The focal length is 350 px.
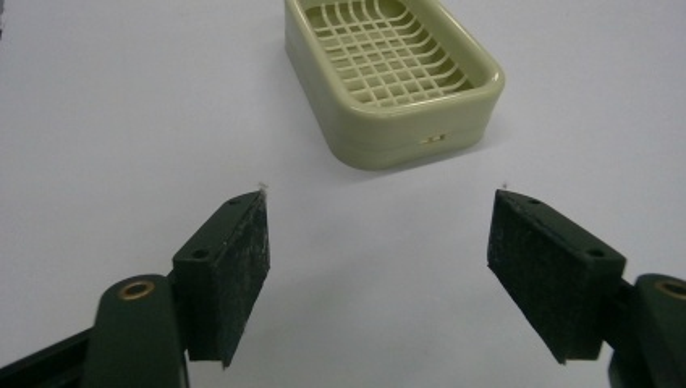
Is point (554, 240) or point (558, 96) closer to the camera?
point (554, 240)

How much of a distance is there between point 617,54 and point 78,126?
0.333 m

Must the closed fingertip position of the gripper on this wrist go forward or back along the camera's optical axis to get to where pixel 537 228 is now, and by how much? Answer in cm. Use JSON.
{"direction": "back", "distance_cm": 3.3}

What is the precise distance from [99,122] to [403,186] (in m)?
0.157

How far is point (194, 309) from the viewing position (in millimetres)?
68

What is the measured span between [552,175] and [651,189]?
48mm

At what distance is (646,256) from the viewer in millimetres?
150

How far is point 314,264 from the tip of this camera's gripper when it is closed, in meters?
0.039

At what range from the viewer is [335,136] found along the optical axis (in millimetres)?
164

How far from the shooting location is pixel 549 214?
0.085 metres

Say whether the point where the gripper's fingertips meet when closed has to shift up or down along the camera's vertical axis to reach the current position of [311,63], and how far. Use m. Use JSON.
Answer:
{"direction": "up", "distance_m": 0.071}

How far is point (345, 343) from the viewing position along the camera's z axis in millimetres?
123

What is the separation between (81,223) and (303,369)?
109mm

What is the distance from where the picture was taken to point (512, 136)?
0.187 meters

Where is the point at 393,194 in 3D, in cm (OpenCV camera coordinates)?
(2.3, 0.0, 16.1)

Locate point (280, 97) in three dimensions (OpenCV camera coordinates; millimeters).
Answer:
(-35, -54, 195)

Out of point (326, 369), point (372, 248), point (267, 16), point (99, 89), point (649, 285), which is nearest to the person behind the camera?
point (649, 285)

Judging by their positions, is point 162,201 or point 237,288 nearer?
point 237,288

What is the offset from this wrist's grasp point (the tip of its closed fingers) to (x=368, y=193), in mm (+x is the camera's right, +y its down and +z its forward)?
(2, -8, 47)

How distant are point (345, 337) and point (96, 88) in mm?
188

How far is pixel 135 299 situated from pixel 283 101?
5.85 inches

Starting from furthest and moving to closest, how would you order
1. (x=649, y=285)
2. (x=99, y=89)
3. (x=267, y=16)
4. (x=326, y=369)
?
(x=267, y=16), (x=99, y=89), (x=326, y=369), (x=649, y=285)

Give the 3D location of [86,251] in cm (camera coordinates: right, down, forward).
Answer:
(-10.2, 2.3, 13.8)

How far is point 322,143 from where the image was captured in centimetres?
17.7

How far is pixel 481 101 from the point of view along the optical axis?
158 mm

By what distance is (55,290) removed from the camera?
0.423 ft

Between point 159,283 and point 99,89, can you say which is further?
point 99,89
